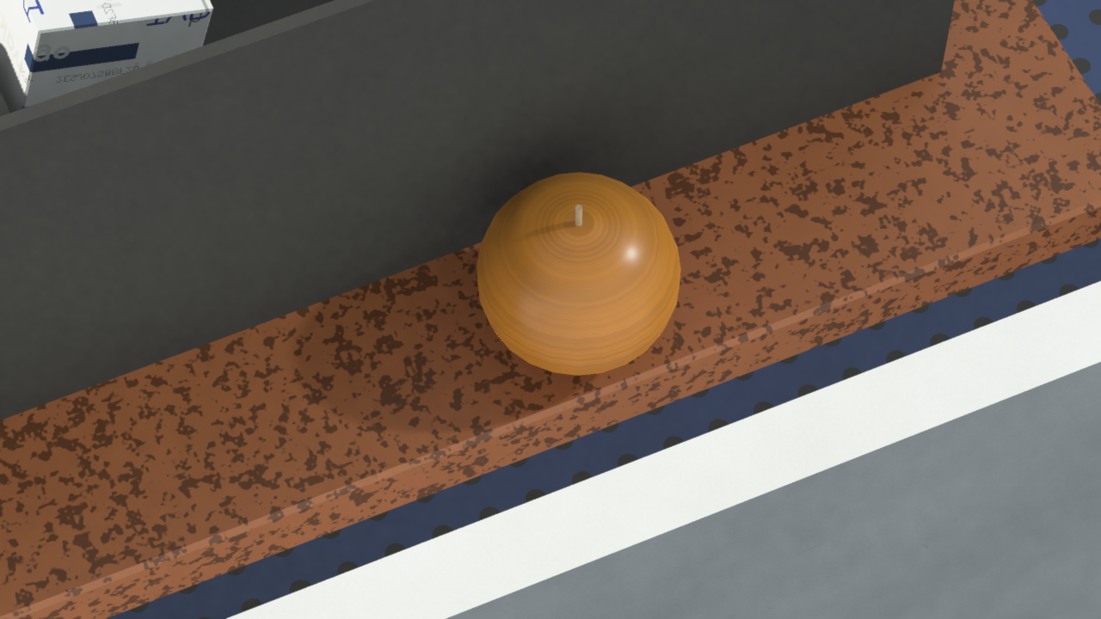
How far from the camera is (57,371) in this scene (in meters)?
1.045

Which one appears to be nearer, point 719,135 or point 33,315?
point 33,315

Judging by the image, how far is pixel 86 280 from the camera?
3.298 feet

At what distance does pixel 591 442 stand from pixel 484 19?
813mm

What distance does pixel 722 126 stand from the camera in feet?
3.607

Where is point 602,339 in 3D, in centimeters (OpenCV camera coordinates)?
(1.9, 1.1, 101.9)

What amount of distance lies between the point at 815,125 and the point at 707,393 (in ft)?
2.215

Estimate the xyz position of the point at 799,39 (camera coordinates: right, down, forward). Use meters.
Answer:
(0.093, -0.101, 1.072)

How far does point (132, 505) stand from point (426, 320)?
13.1cm

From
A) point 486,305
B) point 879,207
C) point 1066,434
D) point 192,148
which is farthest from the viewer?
point 879,207

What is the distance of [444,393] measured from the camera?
3.480 feet

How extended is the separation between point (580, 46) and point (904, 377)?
1.161ft

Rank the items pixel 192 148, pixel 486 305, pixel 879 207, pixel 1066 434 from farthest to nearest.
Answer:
1. pixel 879 207
2. pixel 486 305
3. pixel 192 148
4. pixel 1066 434

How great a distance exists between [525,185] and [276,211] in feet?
0.343

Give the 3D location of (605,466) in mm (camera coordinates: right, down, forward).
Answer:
(34, 97, 1759)

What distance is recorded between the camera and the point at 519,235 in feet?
3.348

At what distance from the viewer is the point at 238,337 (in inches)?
42.27

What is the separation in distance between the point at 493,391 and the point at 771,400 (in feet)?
2.426

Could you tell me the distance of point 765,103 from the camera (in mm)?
1099

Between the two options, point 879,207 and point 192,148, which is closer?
point 192,148

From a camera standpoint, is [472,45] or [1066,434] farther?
[472,45]

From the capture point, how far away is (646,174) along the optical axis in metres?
1.104

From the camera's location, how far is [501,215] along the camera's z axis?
1034 mm
